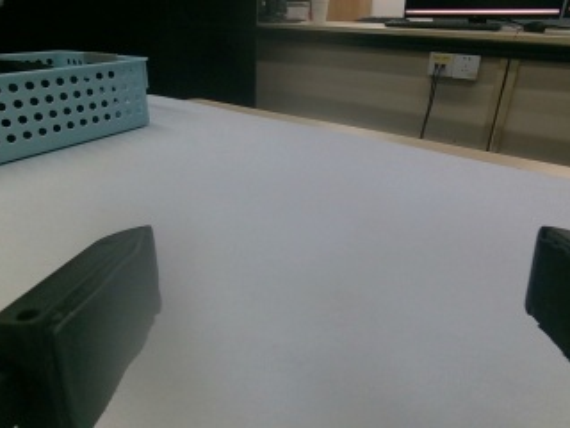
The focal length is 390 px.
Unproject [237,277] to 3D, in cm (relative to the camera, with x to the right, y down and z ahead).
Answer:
(-2.8, 3.8, 23.5)

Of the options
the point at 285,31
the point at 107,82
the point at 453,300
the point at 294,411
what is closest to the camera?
the point at 294,411

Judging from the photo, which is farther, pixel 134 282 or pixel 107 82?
pixel 107 82

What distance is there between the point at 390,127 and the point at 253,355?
1517 mm

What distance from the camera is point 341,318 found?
0.666 ft

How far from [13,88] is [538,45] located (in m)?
1.32

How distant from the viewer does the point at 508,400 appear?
0.16 meters

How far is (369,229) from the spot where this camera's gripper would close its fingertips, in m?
0.18

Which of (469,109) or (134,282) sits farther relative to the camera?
(469,109)

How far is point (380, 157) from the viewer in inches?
16.09

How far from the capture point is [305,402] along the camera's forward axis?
0.16 m

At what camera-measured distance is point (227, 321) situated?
203 millimetres

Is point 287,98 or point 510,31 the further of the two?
point 287,98

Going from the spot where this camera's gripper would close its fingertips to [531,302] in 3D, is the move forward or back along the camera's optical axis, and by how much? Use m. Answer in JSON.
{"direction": "back", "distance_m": 0.028}

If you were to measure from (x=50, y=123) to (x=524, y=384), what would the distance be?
1.542 feet

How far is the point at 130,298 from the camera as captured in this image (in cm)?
7.7

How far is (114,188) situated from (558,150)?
57.18 inches

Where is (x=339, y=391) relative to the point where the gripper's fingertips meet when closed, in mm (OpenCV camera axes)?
(8, 70, 53)

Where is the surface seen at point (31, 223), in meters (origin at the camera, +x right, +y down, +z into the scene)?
(-0.188, 0.007, 0.297)

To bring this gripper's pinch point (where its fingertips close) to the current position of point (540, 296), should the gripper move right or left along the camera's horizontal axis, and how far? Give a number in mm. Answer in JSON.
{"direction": "right", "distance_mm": 40}

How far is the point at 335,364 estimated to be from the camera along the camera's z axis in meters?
0.18

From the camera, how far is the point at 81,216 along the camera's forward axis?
305mm

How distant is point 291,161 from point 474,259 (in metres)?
0.21

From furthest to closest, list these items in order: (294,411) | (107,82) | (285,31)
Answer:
(285,31), (107,82), (294,411)

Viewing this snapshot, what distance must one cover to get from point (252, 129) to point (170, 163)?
5.37 inches

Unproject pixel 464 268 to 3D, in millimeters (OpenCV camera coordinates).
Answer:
(113, 34, 238)

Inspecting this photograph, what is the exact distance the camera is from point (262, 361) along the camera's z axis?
180 mm
